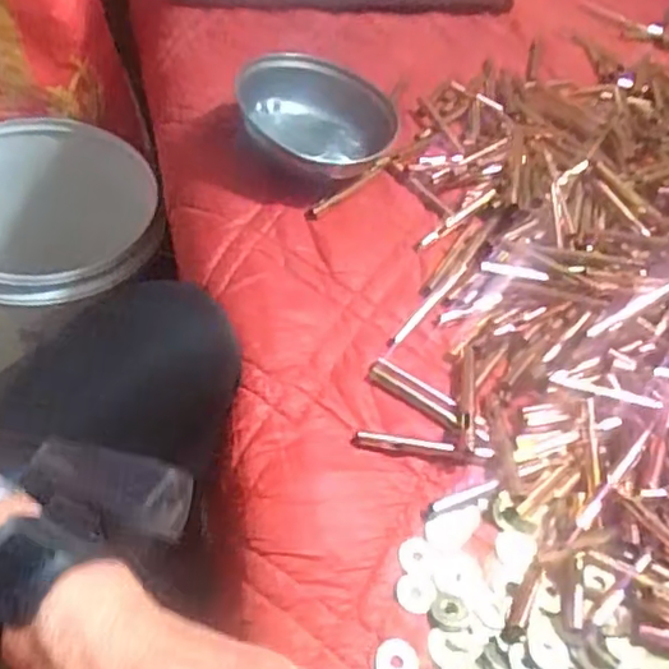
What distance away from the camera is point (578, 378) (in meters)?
0.528

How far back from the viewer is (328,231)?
594 millimetres

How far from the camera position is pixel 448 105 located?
752 mm

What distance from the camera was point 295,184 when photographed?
61.1cm

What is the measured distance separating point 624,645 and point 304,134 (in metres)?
0.479

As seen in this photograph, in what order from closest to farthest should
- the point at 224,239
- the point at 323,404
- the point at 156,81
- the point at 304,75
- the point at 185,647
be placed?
1. the point at 185,647
2. the point at 323,404
3. the point at 224,239
4. the point at 304,75
5. the point at 156,81

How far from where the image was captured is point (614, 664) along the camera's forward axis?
41.5 centimetres

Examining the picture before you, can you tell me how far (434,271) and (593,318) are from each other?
12.3 centimetres

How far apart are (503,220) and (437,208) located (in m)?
0.061

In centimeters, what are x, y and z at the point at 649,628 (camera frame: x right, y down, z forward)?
(17.6, 16.5, 41.9)

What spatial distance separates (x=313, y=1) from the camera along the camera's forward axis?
33.67 inches

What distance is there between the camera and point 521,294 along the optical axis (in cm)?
56.4

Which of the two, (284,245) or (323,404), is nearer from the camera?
(323,404)

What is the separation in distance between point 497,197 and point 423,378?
7.81 inches

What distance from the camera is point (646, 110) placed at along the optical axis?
0.772 m

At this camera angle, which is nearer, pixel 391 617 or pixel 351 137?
pixel 391 617

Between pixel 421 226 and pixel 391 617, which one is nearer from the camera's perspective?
pixel 391 617

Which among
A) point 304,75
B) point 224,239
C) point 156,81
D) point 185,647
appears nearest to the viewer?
point 185,647

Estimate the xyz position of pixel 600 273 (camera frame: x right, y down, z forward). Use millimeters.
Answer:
(204, -47, 572)

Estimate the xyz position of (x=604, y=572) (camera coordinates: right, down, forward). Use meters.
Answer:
(0.162, 0.143, 0.448)

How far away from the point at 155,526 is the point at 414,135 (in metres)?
0.517

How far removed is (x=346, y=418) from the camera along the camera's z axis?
0.488 metres

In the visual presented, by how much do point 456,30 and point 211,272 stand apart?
50.1 cm
